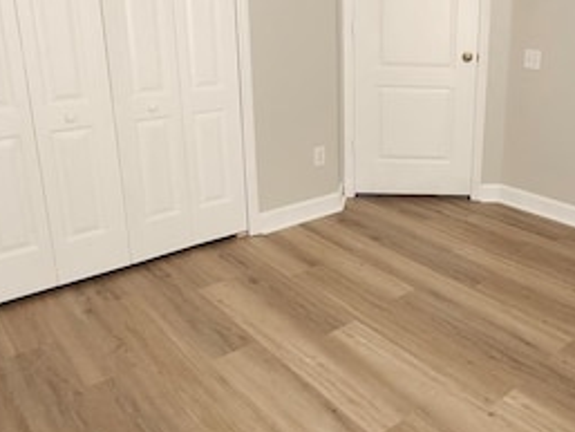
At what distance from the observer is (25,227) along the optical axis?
9.39ft

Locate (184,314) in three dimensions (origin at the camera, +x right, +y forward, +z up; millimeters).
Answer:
(-397, 2713, -407)

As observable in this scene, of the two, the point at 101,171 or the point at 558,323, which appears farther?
the point at 101,171

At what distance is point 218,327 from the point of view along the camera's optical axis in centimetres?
258

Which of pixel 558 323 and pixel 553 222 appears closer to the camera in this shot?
pixel 558 323

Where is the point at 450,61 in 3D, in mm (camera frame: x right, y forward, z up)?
(1056, 3488, 999)

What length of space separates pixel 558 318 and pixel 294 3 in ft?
7.05

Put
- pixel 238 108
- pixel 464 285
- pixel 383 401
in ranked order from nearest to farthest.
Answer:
pixel 383 401 → pixel 464 285 → pixel 238 108

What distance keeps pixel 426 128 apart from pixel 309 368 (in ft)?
6.55

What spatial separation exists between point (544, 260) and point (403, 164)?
4.12ft

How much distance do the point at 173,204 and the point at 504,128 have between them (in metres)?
2.07

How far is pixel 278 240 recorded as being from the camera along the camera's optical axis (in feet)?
11.0

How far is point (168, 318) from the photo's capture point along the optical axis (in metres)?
2.69

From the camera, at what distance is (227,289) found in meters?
2.89

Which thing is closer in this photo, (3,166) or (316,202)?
(3,166)

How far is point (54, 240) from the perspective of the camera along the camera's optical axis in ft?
9.65

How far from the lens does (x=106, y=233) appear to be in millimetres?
3050

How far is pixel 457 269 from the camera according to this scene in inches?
112

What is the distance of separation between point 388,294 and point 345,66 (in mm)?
1597

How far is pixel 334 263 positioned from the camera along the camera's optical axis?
120 inches

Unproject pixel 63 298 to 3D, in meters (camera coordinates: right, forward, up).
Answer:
(-0.94, 2.94, -0.34)

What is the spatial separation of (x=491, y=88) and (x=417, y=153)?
26.0 inches

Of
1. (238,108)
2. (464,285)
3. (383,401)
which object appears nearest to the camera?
(383,401)
